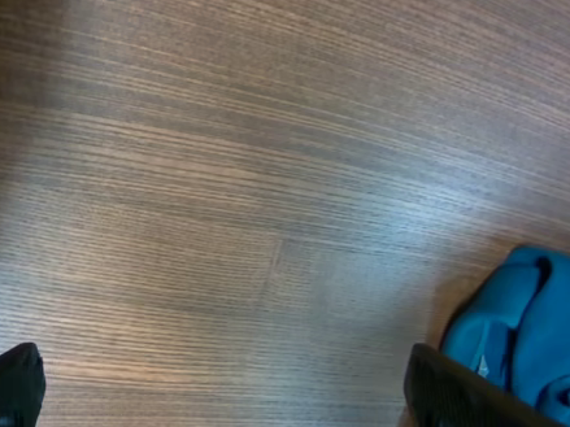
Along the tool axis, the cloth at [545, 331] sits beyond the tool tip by 14.3 cm.
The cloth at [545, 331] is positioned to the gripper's right.
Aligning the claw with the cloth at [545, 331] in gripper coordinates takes 21.0 cm to the right and 11.8 cm down.
